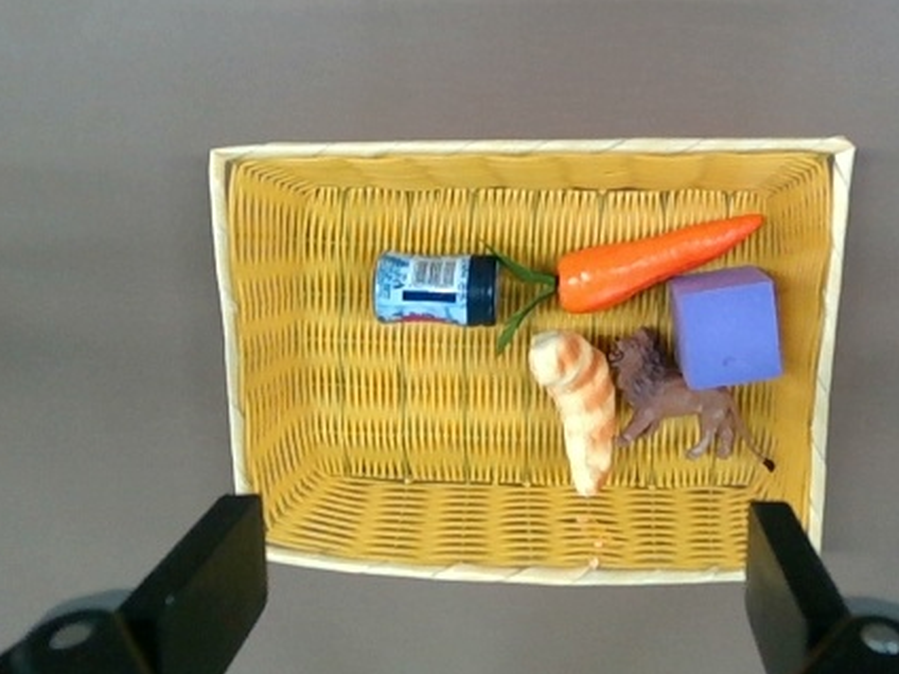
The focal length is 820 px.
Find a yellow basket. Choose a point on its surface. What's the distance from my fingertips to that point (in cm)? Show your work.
Where the fingertips would meet: at (515, 518), depth ≈ 16.4 cm
Yellow basket: at (401, 448), depth ≈ 57.5 cm
Ahead = object depth - fingertip depth = 57.5 - 16.4 = 41.1 cm
Right of the fingertips ≈ -10.7 cm
Down from the fingertips ≈ 10.1 cm
Straight-line distance = √(ahead² + right² + down²) = √(41.1² + (-10.7)² + 10.1²) = 43.7 cm
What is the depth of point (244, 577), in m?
0.141
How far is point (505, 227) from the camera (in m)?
0.546
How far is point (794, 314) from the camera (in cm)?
51.5
